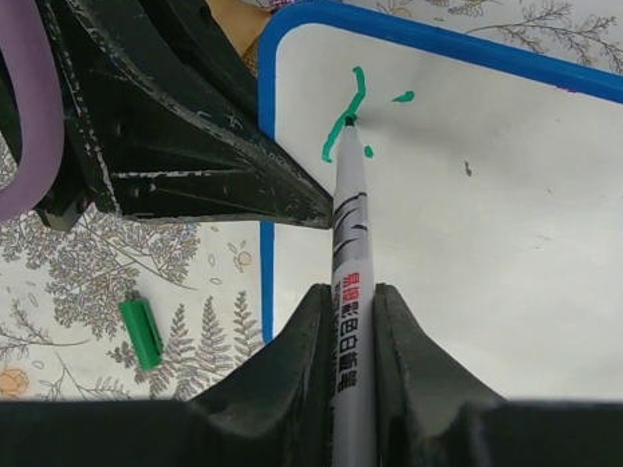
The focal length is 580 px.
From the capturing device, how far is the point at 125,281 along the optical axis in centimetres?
35.0

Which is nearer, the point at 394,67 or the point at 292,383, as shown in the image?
the point at 292,383

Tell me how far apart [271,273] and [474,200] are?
106 mm

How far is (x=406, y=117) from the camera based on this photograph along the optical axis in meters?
0.18

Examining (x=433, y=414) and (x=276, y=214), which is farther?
(x=276, y=214)

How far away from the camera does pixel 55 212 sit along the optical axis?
0.20 meters

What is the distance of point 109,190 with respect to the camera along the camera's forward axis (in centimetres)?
20.8

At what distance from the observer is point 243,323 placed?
1.119 ft

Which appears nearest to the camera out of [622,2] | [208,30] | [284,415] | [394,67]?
[284,415]

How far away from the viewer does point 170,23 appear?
0.19 m

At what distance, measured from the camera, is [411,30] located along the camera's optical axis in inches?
6.14

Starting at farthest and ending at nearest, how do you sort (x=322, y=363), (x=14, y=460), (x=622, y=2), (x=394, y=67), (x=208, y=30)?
(x=622, y=2)
(x=208, y=30)
(x=394, y=67)
(x=322, y=363)
(x=14, y=460)

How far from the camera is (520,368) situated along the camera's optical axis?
254 mm

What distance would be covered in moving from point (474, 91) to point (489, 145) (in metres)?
0.02

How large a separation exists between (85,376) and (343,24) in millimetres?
280

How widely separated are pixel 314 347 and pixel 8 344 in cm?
32.1

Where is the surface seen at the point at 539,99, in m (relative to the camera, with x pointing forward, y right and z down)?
(0.156, 0.064, -0.037)

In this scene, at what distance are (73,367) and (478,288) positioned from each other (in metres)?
0.25

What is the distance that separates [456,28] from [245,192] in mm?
180

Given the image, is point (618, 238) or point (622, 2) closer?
point (618, 238)

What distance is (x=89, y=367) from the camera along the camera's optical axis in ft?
1.16

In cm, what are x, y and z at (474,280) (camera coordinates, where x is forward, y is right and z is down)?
(22.1, 6.4, 1.8)

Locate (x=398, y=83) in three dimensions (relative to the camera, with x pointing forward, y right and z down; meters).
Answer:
(0.168, 0.026, -0.044)
